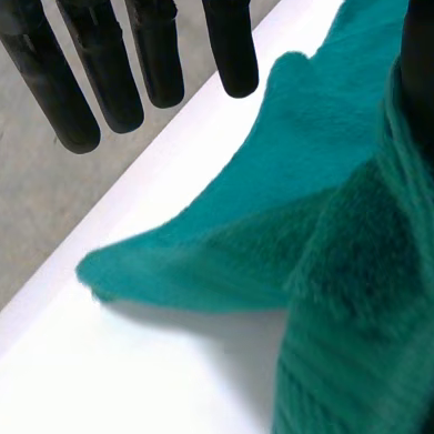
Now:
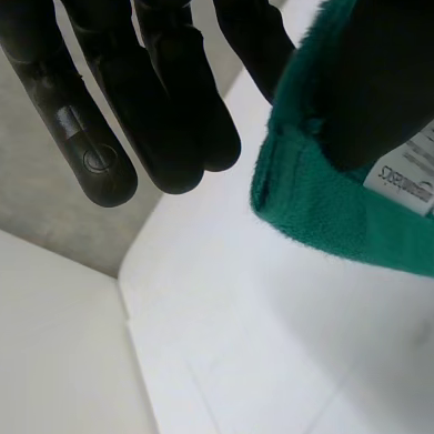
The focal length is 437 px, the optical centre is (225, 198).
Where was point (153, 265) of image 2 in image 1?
out of view
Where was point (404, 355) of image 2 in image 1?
out of view
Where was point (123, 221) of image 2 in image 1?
out of view
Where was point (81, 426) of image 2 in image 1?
out of view
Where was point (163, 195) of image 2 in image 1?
[25, 285]
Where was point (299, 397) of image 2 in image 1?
out of view
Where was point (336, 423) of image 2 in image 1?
out of view
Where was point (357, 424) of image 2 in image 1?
out of view
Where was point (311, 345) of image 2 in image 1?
out of view
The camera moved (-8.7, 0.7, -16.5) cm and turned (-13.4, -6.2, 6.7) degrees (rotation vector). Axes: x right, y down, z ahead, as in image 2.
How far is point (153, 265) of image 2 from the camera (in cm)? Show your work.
In image 1: out of view, so can't triangulate
Estimated depth ≈ 68.0 cm
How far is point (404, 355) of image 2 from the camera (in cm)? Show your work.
In image 1: out of view, so can't triangulate
Estimated depth ≈ 27.7 cm
